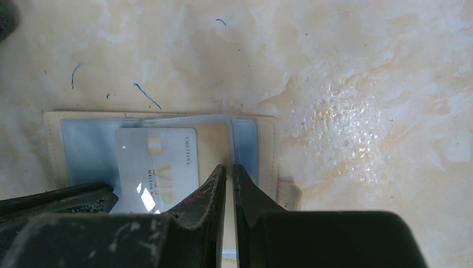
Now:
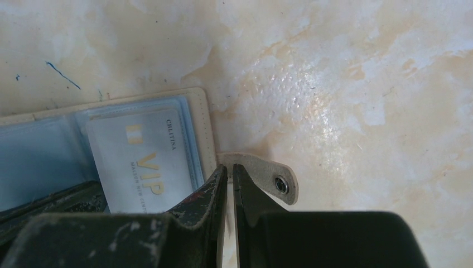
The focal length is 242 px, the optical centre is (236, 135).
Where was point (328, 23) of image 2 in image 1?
[414, 56]
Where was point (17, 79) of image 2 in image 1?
[107, 97]
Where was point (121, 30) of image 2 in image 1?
[204, 56]
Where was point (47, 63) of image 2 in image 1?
[134, 84]
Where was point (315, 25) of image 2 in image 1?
[400, 58]
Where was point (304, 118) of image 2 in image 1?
[379, 149]
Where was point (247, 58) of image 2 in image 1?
[326, 87]
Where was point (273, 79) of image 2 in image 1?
[351, 109]
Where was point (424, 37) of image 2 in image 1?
out of view
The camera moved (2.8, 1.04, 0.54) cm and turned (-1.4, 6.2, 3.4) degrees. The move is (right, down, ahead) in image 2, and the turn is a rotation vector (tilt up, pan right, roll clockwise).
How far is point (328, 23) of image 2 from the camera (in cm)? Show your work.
Match in image 1: (414, 56)
Lens distortion: small
Without the rotation = (414, 56) rotated by (1.4, -6.2, -3.4) degrees = (373, 46)
Parallax in x = 373 - 328 = 45 px
Pixels from centre = 373 - 236 = 137 px
Depth = (focal length × move right - pixels from centre × move ahead) / parallax = (242 × 2.8 - 137 × 0.54) / 45 = (677.6 - 73.98) / 45 = 603.62 / 45 = 13.4 cm
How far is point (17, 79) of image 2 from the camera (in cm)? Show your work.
Match in image 1: (107, 97)
Lens distortion: small
Without the rotation = (107, 97) rotated by (1.4, -6.2, -3.4) degrees = (68, 97)
Parallax in x = 68 - 17 = 51 px
Pixels from centre = 68 - 236 = -168 px
Depth = (focal length × move right - pixels from centre × move ahead) / parallax = (242 × 2.8 - (-168) × 0.54) / 51 = (677.6 - (-90.72)) / 51 = 768.32 / 51 = 15.1 cm
